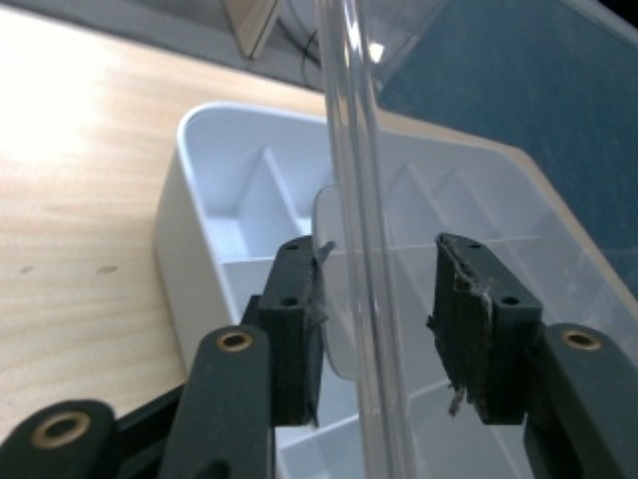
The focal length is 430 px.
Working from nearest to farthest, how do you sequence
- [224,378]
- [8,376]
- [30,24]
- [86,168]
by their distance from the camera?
[224,378], [8,376], [86,168], [30,24]

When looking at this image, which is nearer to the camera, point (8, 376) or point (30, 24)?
point (8, 376)

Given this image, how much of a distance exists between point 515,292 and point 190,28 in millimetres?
1379

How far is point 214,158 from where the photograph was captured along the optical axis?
24.1 centimetres

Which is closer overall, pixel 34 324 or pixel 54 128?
pixel 34 324

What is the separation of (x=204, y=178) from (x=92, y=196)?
0.060 meters

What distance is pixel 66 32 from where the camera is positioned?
0.304m

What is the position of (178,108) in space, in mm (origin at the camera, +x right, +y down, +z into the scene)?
(-100, -94, 316)

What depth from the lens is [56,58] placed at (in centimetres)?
28.7

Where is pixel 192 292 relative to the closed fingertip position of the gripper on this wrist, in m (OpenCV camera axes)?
(-0.073, 0.016, 0.084)

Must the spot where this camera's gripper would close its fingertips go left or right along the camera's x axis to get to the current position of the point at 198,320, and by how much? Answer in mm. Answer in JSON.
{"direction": "left", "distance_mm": 69}

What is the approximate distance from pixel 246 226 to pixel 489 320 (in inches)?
8.42

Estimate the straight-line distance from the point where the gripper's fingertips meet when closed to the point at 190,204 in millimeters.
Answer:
110

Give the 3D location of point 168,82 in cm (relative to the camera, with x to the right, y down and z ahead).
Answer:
(-11.1, -11.6, 32.7)

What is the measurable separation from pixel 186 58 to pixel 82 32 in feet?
0.238

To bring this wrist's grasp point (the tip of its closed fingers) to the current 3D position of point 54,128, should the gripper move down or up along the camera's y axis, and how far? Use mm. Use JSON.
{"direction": "up", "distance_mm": 71}

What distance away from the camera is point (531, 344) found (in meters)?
0.071

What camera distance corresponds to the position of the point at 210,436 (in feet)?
0.171

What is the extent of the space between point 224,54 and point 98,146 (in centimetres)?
110.9

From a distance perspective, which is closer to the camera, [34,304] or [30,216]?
[34,304]

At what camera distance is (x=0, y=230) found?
0.209 metres

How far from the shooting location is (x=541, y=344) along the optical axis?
0.221 feet

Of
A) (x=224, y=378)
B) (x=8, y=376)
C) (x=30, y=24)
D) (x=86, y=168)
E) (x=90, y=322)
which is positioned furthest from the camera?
(x=30, y=24)

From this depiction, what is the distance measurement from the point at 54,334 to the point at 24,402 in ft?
0.097

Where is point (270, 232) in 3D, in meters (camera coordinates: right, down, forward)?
(-0.028, -0.004, 0.254)

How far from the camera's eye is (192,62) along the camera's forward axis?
35.6 cm

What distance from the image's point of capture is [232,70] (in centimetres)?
37.9
